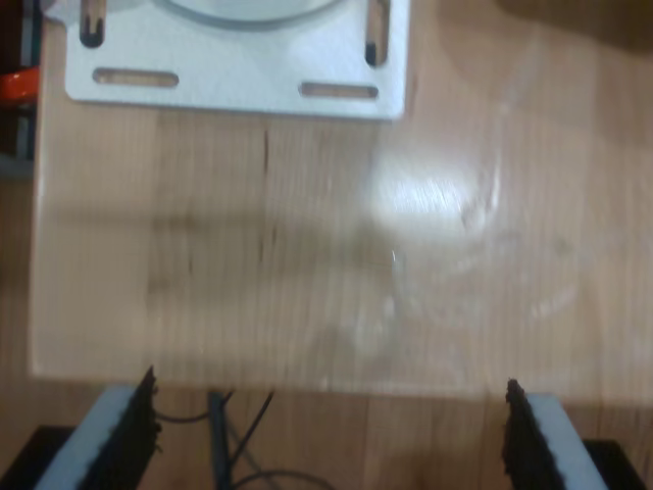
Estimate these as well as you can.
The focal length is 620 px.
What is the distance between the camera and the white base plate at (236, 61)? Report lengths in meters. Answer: 0.24
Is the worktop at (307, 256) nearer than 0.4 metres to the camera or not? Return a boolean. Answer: true
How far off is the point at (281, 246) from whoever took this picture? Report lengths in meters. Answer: 0.25
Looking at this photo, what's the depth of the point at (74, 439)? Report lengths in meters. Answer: 0.10
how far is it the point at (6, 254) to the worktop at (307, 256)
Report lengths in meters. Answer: 0.55
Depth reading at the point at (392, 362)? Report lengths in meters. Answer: 0.25
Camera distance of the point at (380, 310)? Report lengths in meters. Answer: 0.25
